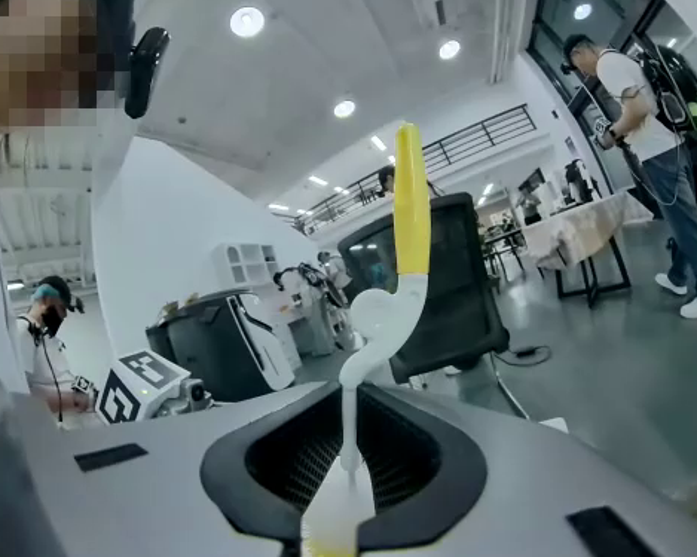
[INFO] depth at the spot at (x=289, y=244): 421 centimetres
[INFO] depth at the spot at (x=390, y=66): 406 centimetres
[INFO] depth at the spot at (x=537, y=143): 386 centimetres
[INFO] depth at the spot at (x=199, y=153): 485 centimetres
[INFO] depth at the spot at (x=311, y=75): 395 centimetres
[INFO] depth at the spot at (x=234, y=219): 328 centimetres
